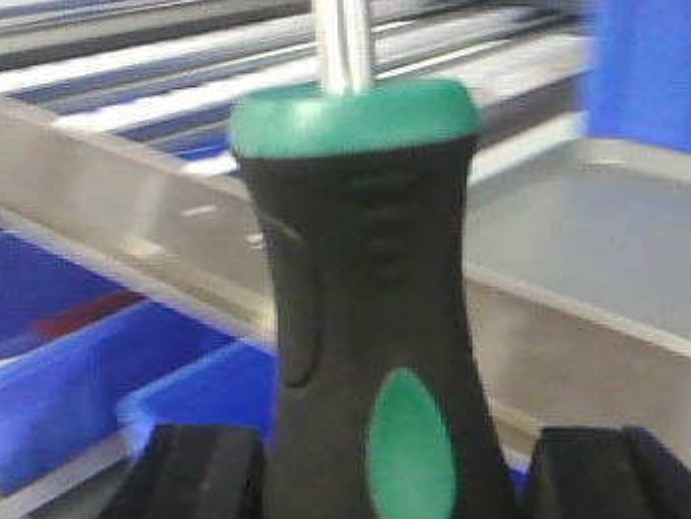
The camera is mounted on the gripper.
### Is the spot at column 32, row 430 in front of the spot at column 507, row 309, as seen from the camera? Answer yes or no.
no

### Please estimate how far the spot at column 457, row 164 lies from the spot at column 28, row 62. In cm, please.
~103.2 cm

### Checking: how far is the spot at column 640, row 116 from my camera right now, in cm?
~69.2 cm

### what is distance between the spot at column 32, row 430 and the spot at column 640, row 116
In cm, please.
~83.7 cm

